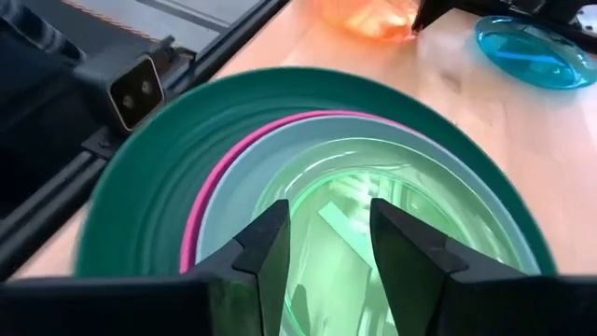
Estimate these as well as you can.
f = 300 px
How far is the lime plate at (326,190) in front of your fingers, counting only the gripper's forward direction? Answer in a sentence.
Projected onto the approach axis, the distance from the fingertips to the lime plate at (326,190) comes to 6.2 centimeters.
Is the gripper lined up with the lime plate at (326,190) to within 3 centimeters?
Yep
